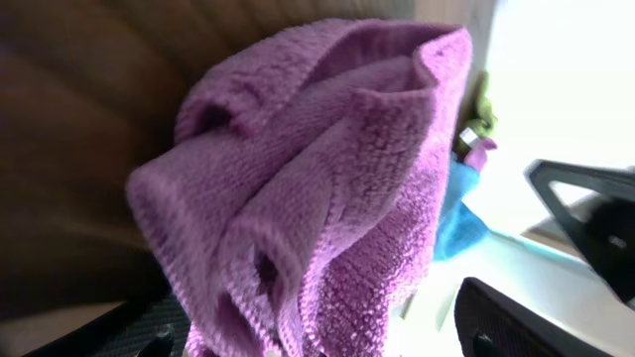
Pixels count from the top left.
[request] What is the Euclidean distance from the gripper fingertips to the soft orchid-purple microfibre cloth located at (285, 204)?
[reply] Something like 4.0 cm.
